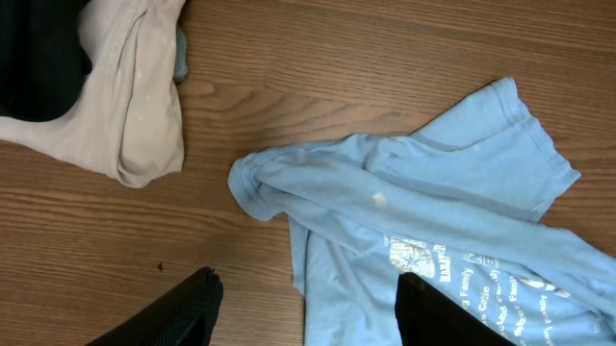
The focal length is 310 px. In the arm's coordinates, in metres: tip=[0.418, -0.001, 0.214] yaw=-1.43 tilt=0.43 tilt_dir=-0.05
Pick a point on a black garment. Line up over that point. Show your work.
Black garment: pixel (45, 65)
Spot straight below the gripper: (289, 203)
Offset right in the picture ≈ -0.169 m
Offset up in the picture ≈ 0.103 m
Picture right, in the arm's axes = (cos(yaw), sin(yaw)) = (cos(-1.43), sin(-1.43)) = (0.140, -0.990)
Picture up, in the arm's axes = (-sin(yaw), cos(yaw)) = (0.990, 0.140)
Move = offset right × picture right + offset up × picture up = -0.169 × (0.140, -0.990) + 0.103 × (0.990, 0.140) = (0.078, 0.182) m
Target = tip + move = (0.418, -0.001) + (0.078, 0.182) = (0.496, 0.181) m
Length of the move = √(0.078² + 0.182²) = 0.198 m
Lined up before the move (within 0.02 m)? 0.198 ≥ 0.02, so no
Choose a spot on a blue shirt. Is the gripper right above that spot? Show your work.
Blue shirt: pixel (424, 203)
Spot straight below the gripper: (289, 203)
Offset right in the picture ≈ 0.142 m
Offset up in the picture ≈ -0.003 m
Picture right, in the arm's axes = (cos(yaw), sin(yaw)) = (cos(-1.43), sin(-1.43)) = (0.140, -0.990)
Picture up, in the arm's axes = (-sin(yaw), cos(yaw)) = (0.990, 0.140)
Move = offset right × picture right + offset up × picture up = 0.142 × (0.140, -0.990) + (-0.003) × (0.990, 0.140) = (0.017, -0.141) m
Target = tip + move = (0.418, -0.001) + (0.017, -0.141) = (0.435, -0.142) m
Length of the move = √(0.017² + (-0.141)²) = 0.142 m
Lined up (within 0.02 m)? 0.142 ≥ 0.02, so no
